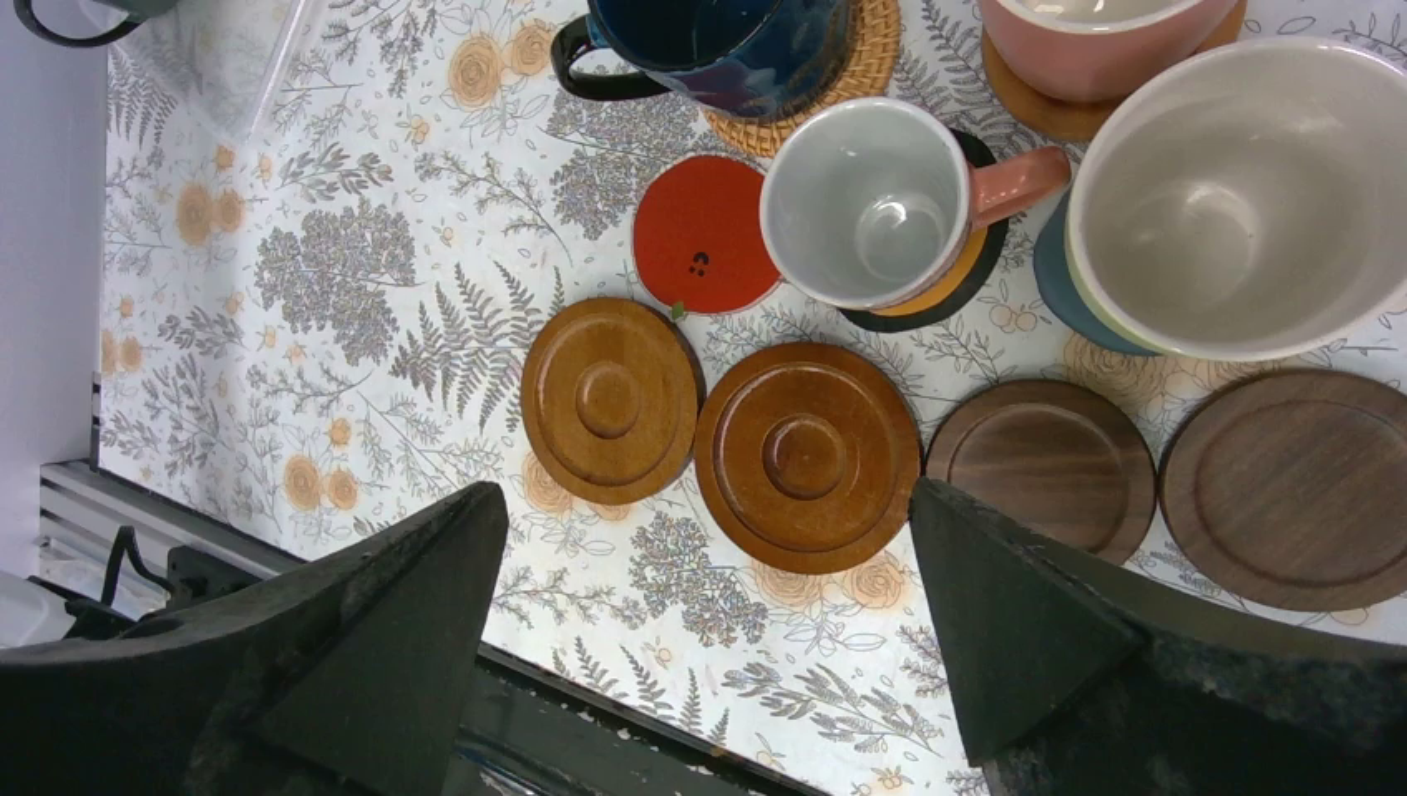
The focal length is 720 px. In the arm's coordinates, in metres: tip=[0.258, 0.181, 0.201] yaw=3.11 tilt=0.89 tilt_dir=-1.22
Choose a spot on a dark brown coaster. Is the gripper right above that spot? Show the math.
Dark brown coaster: at (1037, 448)
Spot straight below the gripper: (890, 421)
Offset right in the picture ~ 0.059 m
Offset up in the picture ~ -0.010 m
Picture right, in the arm's axes = (cos(yaw), sin(yaw)) = (cos(3.11), sin(3.11)) = (-1.000, 0.032)
Picture up, in the arm's axes = (-sin(yaw), cos(yaw)) = (-0.032, -1.000)
Move = offset right * picture right + offset up * picture up = 0.059 * (-1.000, 0.032) + (-0.010) * (-0.032, -1.000) = (-0.059, 0.012) m
Target = tip + move = (0.258, 0.181) + (-0.059, 0.012) = (0.199, 0.193) m
Length of the move = sqrt((-0.059)**2 + 0.012**2) = 0.060 m
Lined up (within 0.02 m)? 0.060 >= 0.02, so no
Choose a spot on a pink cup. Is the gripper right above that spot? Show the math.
Pink cup: at (1087, 53)
Spot straight below the gripper: (890, 421)
Offset right in the picture ~ 0.071 m
Offset up in the picture ~ 0.114 m
Picture right, in the arm's axes = (cos(yaw), sin(yaw)) = (cos(3.11), sin(3.11)) = (-1.000, 0.032)
Picture up, in the arm's axes = (-sin(yaw), cos(yaw)) = (-0.032, -1.000)
Move = offset right * picture right + offset up * picture up = 0.071 * (-1.000, 0.032) + 0.114 * (-0.032, -1.000) = (-0.075, -0.112) m
Target = tip + move = (0.258, 0.181) + (-0.075, -0.112) = (0.183, 0.069) m
Length of the move = sqrt((-0.075)**2 + (-0.112)**2) = 0.135 m
Lined up (within 0.02 m)? 0.135 >= 0.02, so no
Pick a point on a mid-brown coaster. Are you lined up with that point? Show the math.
Mid-brown coaster: at (1286, 456)
Spot straight below the gripper: (890, 421)
Offset right in the picture ~ 0.144 m
Offset up in the picture ~ -0.009 m
Picture right, in the arm's axes = (cos(yaw), sin(yaw)) = (cos(3.11), sin(3.11)) = (-1.000, 0.032)
Picture up, in the arm's axes = (-sin(yaw), cos(yaw)) = (-0.032, -1.000)
Move = offset right * picture right + offset up * picture up = 0.144 * (-1.000, 0.032) + (-0.009) * (-0.032, -1.000) = (-0.144, 0.014) m
Target = tip + move = (0.258, 0.181) + (-0.144, 0.014) = (0.114, 0.195) m
Length of the move = sqrt((-0.144)**2 + 0.014**2) = 0.145 m
Lined up (within 0.02 m)? 0.145 >= 0.02, so no
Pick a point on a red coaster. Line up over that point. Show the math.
Red coaster: at (705, 266)
Spot straight below the gripper: (890, 421)
Offset right in the picture ~ -0.092 m
Offset up in the picture ~ 0.073 m
Picture right, in the arm's axes = (cos(yaw), sin(yaw)) = (cos(3.11), sin(3.11)) = (-1.000, 0.032)
Picture up, in the arm's axes = (-sin(yaw), cos(yaw)) = (-0.032, -1.000)
Move = offset right * picture right + offset up * picture up = -0.092 * (-1.000, 0.032) + 0.073 * (-0.032, -1.000) = (0.090, -0.076) m
Target = tip + move = (0.258, 0.181) + (0.090, -0.076) = (0.348, 0.105) m
Length of the move = sqrt(0.090**2 + (-0.076)**2) = 0.118 m
Lined up already (within 0.02 m)? 0.118 >= 0.02, so no
